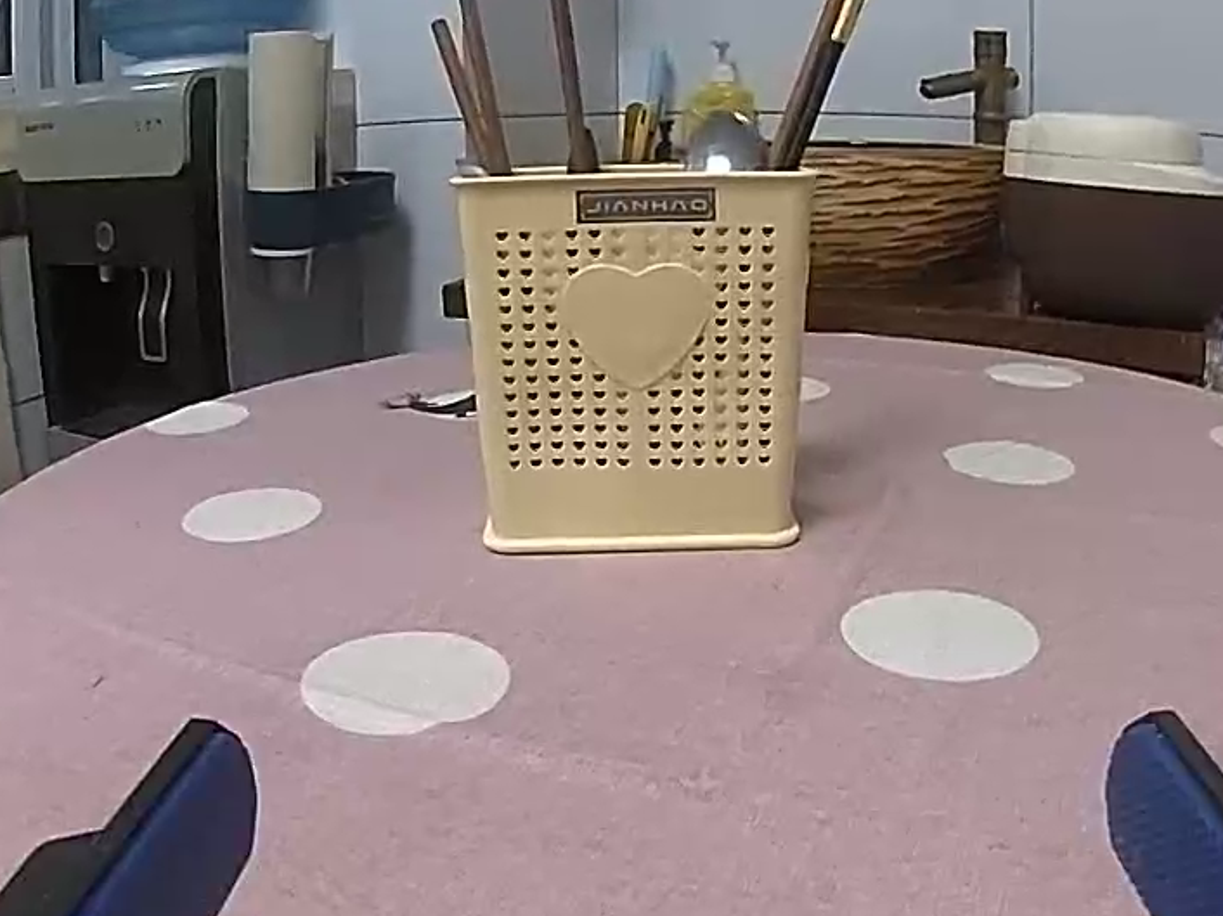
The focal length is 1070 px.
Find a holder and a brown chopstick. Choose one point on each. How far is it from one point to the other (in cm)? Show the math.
Holder: at (634, 300), depth: about 40.9 cm
Brown chopstick: at (808, 97), depth: about 43.9 cm
Offset across the image: about 11.7 cm
Depth offset = 43.9 - 40.9 = 3.0 cm
Distance = sqrt(offset across the image^2 + depth offset^2) = sqrt(11.7^2 + 3.0^2) = 12.1 cm
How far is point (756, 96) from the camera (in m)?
1.434
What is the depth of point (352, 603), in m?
0.390
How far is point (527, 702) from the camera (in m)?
0.327
